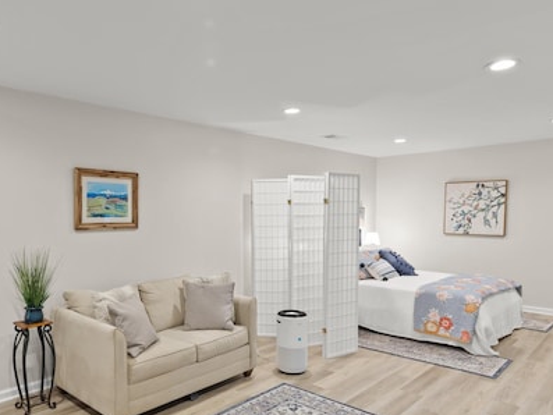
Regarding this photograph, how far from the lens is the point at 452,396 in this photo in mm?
3541

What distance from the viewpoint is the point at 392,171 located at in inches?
299

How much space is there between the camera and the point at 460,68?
123 inches

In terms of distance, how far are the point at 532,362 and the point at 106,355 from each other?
3976 mm

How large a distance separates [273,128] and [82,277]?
8.65 ft

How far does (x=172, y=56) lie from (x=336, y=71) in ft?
3.73

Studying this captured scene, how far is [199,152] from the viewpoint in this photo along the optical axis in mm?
4531

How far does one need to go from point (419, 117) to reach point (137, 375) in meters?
3.63

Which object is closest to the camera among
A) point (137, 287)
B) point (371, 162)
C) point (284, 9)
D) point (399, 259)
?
point (284, 9)

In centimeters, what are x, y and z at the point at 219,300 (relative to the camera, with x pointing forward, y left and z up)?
(365, 51, -81)

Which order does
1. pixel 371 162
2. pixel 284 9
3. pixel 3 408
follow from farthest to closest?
pixel 371 162 → pixel 3 408 → pixel 284 9

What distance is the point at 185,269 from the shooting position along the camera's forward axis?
14.3ft

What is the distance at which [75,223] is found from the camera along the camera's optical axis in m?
3.35

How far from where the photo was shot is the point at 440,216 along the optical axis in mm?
7093

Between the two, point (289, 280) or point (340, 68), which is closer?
point (340, 68)

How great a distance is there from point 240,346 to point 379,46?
8.09 feet

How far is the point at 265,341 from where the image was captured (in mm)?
4806

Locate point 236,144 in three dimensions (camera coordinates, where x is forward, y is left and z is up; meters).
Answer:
(5.00, 0.49, 0.74)

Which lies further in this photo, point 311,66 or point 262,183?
point 262,183

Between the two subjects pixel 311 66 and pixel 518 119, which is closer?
pixel 311 66

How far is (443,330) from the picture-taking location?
186 inches

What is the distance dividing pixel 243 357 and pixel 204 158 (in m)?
2.14

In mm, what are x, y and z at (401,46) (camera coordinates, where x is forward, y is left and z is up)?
(2678, -708, 933)
